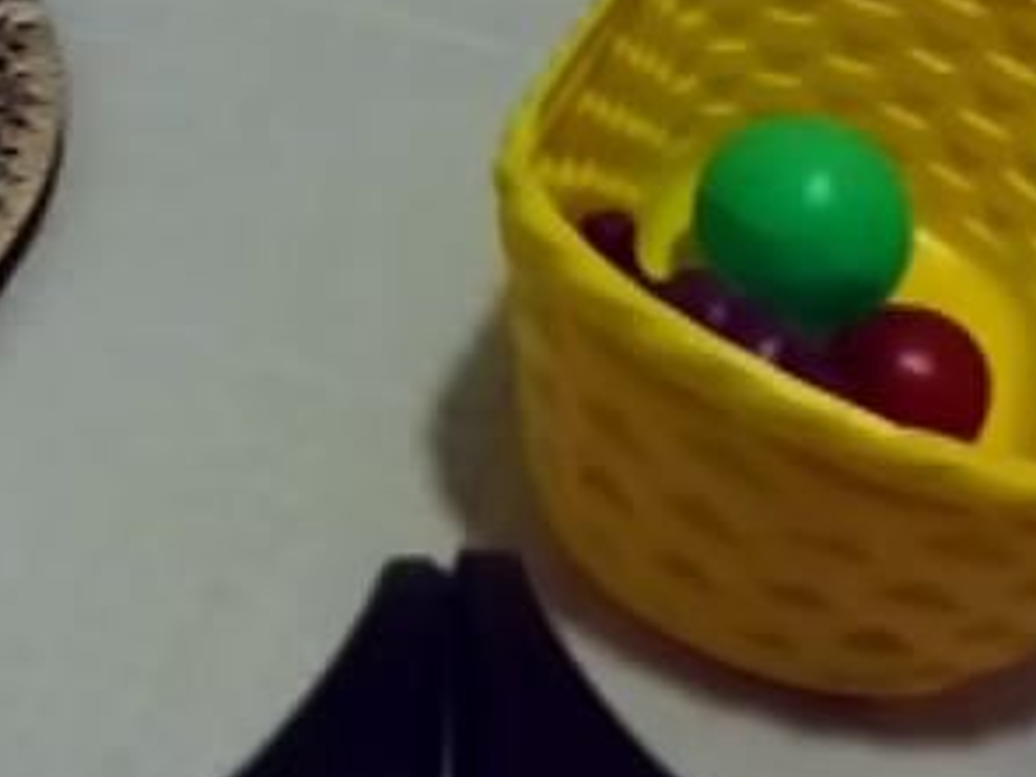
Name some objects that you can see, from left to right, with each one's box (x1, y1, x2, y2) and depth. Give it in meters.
- dark red fruit: [578, 210, 648, 280]; 0.343 m
- purple grape bunch: [578, 210, 833, 388]; 0.335 m
- green ball: [693, 119, 914, 332]; 0.357 m
- dark red fruit: [826, 304, 990, 441]; 0.338 m

